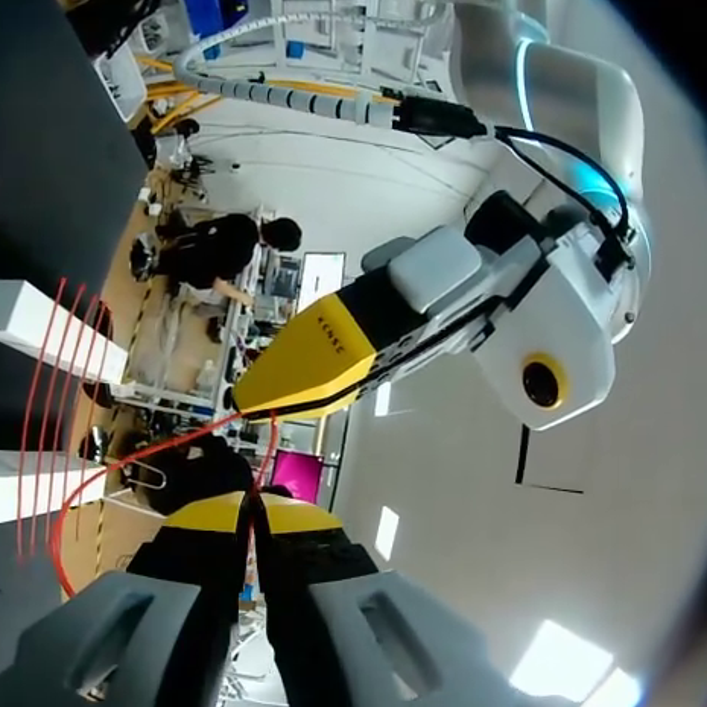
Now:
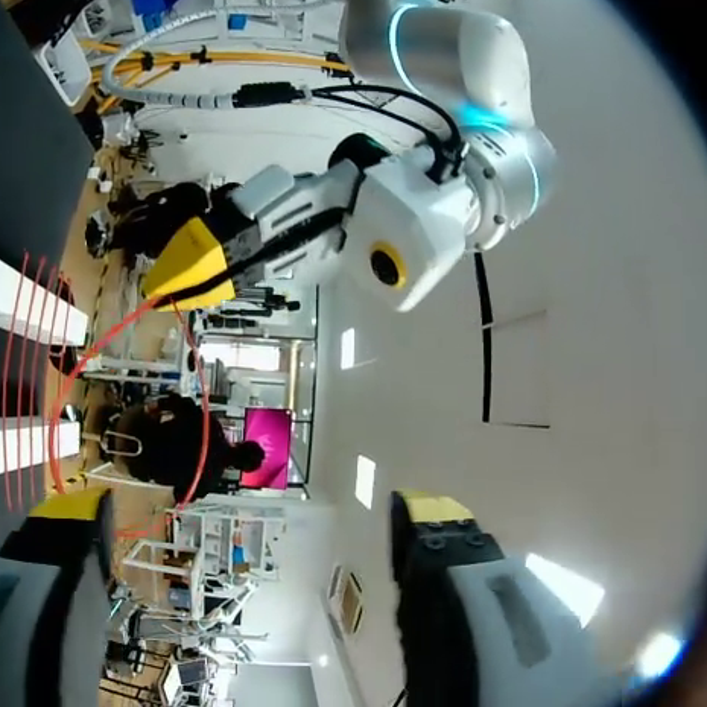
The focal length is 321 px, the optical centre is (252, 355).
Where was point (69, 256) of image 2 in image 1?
[111, 281]
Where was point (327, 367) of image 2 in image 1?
[361, 412]
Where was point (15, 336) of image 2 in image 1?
[45, 365]
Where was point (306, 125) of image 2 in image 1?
[363, 165]
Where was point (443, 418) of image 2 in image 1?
[475, 477]
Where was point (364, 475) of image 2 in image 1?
[386, 526]
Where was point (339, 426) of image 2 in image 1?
[366, 474]
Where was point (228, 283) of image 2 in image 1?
[355, 392]
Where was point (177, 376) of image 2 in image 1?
[210, 412]
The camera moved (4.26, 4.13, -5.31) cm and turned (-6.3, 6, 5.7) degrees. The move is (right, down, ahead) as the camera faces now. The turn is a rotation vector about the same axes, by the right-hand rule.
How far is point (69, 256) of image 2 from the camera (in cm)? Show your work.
Same point in image 1: (111, 281)
Lens distortion: too large to triangulate
Depth ~ 172.7 cm
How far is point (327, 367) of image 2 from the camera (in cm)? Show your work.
Same point in image 1: (361, 412)
Lens distortion: small
Corrected for the turn = (361, 412) rotated by (6.3, -6, -5.7) degrees = (327, 366)
Parallax in y = 366 - 367 = -1 px, too small to triangulate
Depth ~ 535.1 cm
